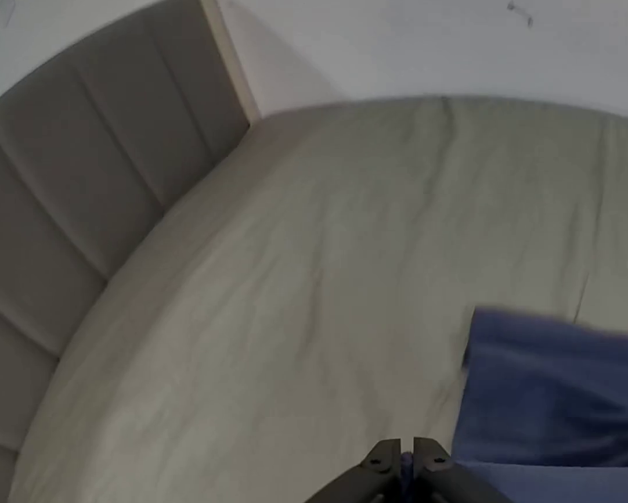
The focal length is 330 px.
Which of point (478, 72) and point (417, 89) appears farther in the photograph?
point (417, 89)

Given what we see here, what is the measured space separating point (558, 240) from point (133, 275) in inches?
20.54

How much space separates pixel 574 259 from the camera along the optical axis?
21.4 centimetres

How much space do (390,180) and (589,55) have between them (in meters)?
0.433

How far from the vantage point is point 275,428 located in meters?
0.211

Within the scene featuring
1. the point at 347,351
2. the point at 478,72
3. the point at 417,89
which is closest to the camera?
the point at 347,351

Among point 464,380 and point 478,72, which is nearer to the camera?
point 464,380

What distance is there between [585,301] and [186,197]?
0.579 meters

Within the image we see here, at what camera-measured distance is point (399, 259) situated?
27.8 centimetres

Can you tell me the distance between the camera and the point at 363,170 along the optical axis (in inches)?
15.91

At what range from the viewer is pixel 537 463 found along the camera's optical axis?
13.2 cm

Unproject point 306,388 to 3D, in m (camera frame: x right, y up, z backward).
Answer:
(-0.008, -0.097, -0.225)

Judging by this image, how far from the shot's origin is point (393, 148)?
0.421 meters

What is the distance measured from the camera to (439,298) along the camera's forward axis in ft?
0.774

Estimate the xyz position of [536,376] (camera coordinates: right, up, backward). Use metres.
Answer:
(0.139, -0.077, -0.164)

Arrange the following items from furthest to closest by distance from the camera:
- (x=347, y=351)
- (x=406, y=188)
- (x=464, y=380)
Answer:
(x=406, y=188)
(x=347, y=351)
(x=464, y=380)

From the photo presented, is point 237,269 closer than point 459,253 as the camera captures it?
No

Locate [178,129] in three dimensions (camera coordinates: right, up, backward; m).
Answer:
(-0.264, 0.232, -0.586)

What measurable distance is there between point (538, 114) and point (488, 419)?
0.454 m

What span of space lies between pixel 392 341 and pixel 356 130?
1.220 feet

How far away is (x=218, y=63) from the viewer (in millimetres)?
642

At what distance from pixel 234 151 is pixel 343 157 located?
0.895 feet

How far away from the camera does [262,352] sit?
26.2 cm
